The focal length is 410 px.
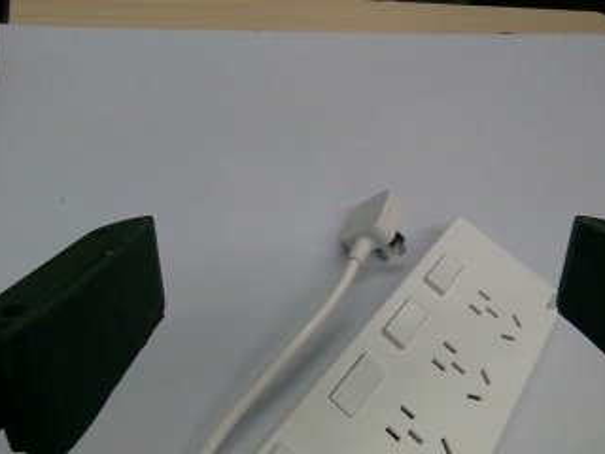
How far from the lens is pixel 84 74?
0.317m

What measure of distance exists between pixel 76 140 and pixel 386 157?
22.0 cm

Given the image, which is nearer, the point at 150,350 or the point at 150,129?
the point at 150,350

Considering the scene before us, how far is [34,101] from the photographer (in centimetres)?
29.6

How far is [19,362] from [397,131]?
0.322 metres

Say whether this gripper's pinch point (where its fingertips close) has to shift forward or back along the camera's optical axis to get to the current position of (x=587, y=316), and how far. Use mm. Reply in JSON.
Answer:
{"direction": "back", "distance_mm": 29}

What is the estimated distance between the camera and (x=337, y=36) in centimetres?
40.0

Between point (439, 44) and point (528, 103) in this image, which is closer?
point (528, 103)

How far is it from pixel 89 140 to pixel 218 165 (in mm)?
85

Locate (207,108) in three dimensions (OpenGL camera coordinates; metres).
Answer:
(-0.072, 0.090, -0.319)

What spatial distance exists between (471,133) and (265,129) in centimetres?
18.2

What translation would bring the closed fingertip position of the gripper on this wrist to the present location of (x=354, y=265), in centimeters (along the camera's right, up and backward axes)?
(1.2, -1.5, -12.5)

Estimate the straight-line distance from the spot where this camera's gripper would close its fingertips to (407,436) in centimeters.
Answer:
12.4

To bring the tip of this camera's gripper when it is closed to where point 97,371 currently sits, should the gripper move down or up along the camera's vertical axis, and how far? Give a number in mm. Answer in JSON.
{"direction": "down", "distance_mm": 17}

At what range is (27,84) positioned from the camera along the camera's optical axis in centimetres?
30.3

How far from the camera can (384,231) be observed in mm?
243

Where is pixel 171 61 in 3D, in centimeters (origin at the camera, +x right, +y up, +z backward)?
(-10.6, 13.4, -34.1)

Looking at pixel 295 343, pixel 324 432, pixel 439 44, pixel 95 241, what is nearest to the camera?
pixel 95 241

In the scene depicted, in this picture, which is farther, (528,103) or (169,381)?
(528,103)

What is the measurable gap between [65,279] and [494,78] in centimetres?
44.1

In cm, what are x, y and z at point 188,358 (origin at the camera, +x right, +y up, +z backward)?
(-5.9, -6.9, -21.9)

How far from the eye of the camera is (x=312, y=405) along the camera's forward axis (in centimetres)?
19.1

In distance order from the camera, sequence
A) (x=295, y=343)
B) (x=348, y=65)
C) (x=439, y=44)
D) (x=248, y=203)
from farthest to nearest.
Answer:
(x=439, y=44)
(x=348, y=65)
(x=248, y=203)
(x=295, y=343)

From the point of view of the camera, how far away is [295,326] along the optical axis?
238 millimetres

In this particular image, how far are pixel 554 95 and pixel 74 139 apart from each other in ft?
1.462

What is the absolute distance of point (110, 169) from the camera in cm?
27.6

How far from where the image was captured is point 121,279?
0.258 feet
